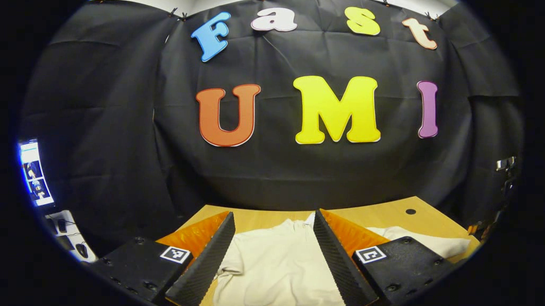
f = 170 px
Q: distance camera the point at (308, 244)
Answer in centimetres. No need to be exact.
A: 46 centimetres
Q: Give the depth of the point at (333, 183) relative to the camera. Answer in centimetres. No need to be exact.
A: 65 centimetres
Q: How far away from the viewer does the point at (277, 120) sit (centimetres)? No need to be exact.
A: 65 centimetres
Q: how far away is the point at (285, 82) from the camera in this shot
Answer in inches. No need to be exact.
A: 25 inches
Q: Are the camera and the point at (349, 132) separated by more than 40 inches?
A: no
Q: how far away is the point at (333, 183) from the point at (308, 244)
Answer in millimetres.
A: 302 millimetres
